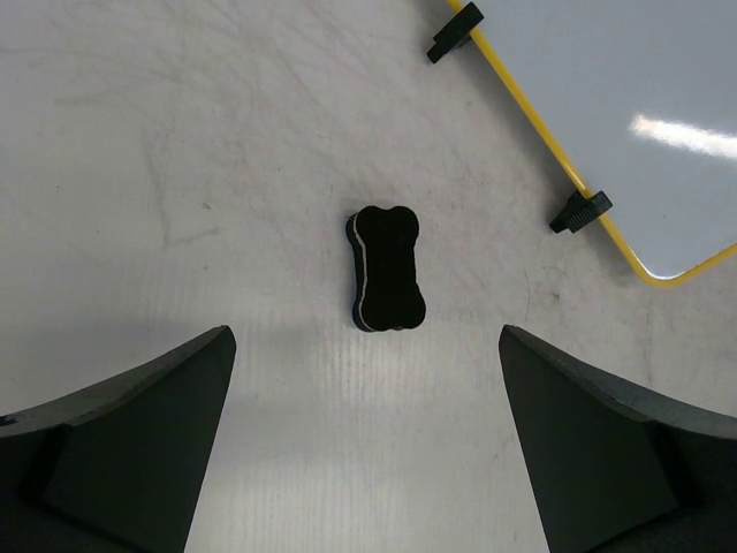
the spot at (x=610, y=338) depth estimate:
32.9 centimeters
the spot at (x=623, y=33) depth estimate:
27.2 centimeters
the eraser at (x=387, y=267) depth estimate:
25.2 centimeters
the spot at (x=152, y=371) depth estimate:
10.2 centimeters
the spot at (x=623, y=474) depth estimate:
7.7 centimeters
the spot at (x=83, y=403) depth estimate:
8.3 centimeters
